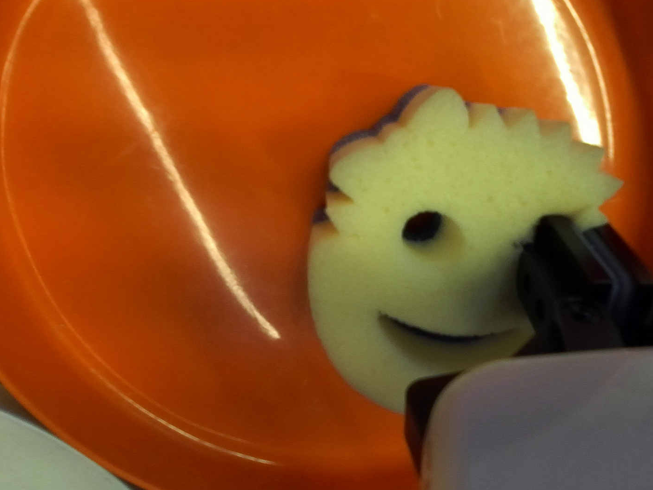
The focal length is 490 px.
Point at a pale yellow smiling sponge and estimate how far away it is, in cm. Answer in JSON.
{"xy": [471, 165], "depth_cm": 13.9}
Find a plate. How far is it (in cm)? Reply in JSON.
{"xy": [140, 113], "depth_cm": 16.4}
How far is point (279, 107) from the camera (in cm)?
16.6
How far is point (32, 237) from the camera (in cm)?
17.4
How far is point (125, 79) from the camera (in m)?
0.160
